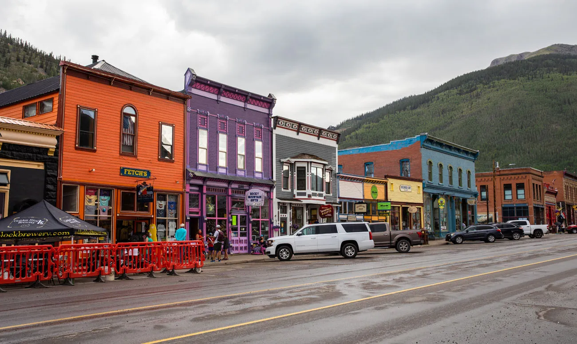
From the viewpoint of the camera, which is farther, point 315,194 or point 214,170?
point 315,194

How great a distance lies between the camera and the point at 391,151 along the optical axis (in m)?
50.4

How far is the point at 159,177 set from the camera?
25656mm

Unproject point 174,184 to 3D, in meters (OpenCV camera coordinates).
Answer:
(-6.17, 0.69, 26.36)

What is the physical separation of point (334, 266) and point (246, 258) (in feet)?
23.8

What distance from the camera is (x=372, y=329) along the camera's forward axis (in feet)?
24.8

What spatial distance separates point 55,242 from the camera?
19906 millimetres

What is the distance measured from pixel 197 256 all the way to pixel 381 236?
13.6 metres

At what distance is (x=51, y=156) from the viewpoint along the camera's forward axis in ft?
68.2

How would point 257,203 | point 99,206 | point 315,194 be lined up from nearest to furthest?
point 99,206 → point 257,203 → point 315,194

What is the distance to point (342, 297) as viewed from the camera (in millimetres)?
10922

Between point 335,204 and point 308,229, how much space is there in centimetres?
1260

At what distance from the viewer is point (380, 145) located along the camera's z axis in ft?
168

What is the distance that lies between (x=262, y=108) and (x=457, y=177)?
3185cm

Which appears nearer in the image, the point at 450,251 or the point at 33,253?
the point at 33,253

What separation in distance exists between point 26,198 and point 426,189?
3838cm

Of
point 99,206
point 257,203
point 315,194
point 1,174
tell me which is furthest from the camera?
point 315,194

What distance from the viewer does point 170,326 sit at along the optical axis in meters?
7.88

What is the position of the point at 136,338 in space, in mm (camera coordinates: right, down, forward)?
(-2216, 2412, 7098)

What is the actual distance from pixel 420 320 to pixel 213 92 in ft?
77.6

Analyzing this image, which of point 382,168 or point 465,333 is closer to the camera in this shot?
point 465,333

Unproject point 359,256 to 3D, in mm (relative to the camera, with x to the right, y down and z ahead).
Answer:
(3852, 4589, 26578)

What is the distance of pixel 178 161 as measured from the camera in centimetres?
2681
